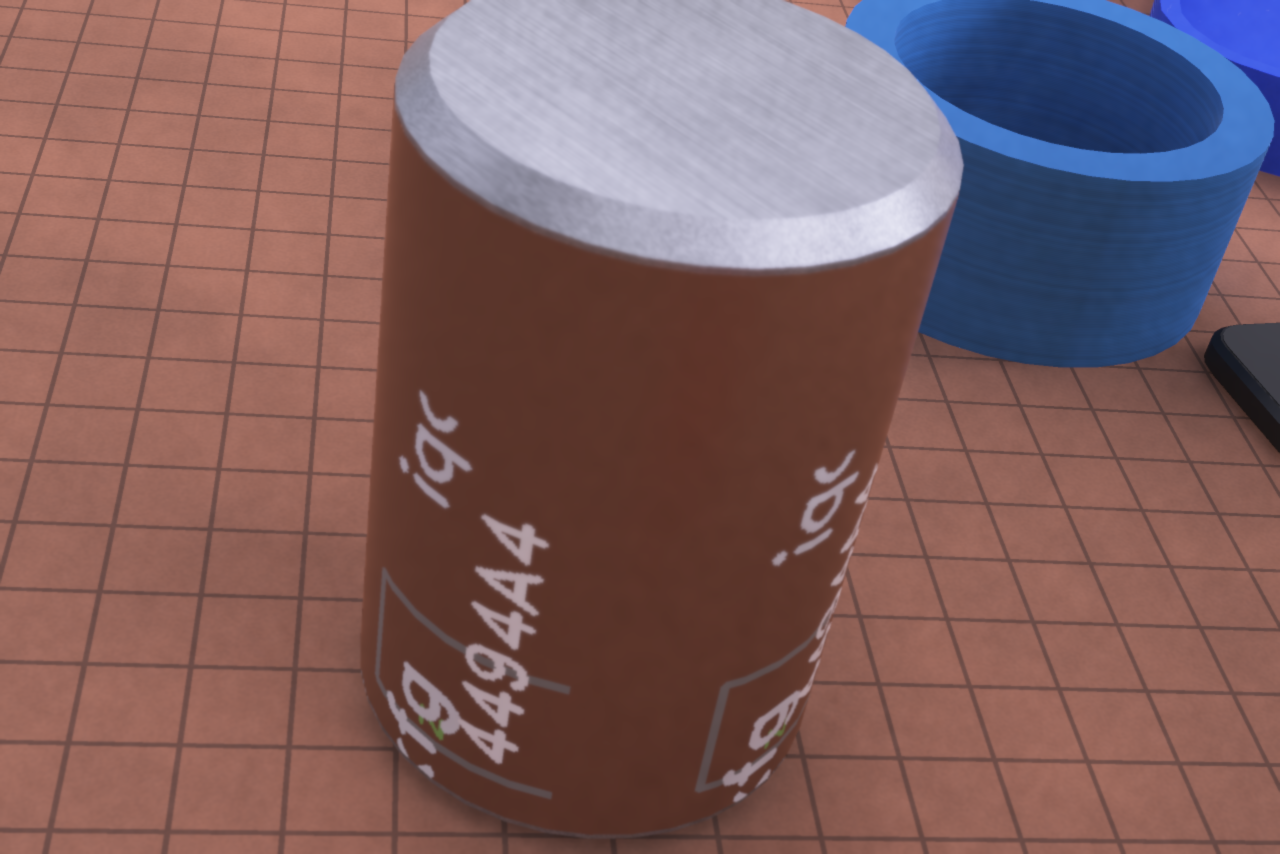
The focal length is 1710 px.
> I'm wondering how far the point at (1159, 278) is from the can near (633, 391). (in cm)
20.5
> Please tell me whether the can near (633, 391) or the point at (727, 688) is farther from the camera.
point at (727, 688)
> For this image, is the point at (372, 381) less than 23 cm away from the camera? (yes/no)
No.
